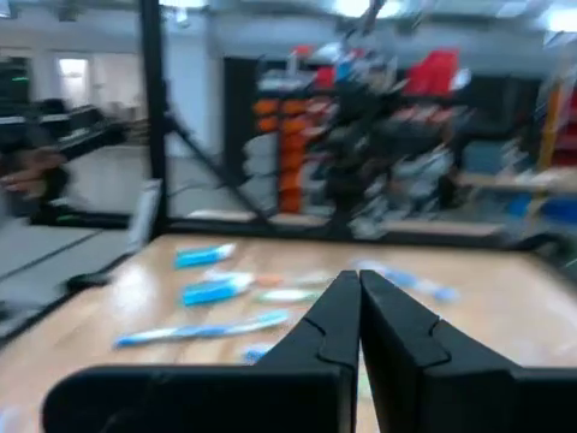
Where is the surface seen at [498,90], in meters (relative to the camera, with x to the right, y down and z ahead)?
(2.323, -1.391, 4.109)

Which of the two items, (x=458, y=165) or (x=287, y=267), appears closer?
(x=287, y=267)

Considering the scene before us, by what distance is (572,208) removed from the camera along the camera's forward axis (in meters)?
3.301

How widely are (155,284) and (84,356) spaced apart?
17.3 cm

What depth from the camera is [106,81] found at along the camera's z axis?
4.223m

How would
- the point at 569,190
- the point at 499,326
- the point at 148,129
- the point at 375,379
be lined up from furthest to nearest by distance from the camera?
the point at 569,190 → the point at 148,129 → the point at 499,326 → the point at 375,379

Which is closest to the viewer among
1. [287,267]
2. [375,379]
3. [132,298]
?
[375,379]

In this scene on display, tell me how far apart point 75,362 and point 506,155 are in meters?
2.348

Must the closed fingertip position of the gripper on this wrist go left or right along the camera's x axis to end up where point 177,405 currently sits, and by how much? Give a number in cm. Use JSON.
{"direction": "left", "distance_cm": 3.0}

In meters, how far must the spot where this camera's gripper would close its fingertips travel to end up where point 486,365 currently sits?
0.054

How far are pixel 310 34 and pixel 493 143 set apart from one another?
2.910 m

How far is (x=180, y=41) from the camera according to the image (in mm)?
4692

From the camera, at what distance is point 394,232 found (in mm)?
784

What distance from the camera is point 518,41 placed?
396.4 cm

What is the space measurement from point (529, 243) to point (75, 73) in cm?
464.5

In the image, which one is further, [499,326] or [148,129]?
[148,129]

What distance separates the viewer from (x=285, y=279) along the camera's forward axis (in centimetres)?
59.7

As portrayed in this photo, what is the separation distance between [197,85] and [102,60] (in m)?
1.023

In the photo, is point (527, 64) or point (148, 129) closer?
point (148, 129)

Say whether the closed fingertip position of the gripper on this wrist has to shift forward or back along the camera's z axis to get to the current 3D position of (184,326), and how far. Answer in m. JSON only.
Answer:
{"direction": "forward", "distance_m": 0.356}

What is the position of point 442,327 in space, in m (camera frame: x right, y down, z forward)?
(0.028, 0.020, 0.068)

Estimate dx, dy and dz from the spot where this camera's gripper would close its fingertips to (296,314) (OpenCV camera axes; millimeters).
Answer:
(-8, 106, 388)

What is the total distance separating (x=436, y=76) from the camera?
2190 millimetres

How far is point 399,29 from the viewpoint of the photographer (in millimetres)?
4240

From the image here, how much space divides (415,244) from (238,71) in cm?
390.7

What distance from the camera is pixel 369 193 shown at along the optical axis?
2.444ft

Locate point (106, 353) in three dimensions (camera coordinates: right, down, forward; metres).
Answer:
(-0.187, 0.141, 0.415)
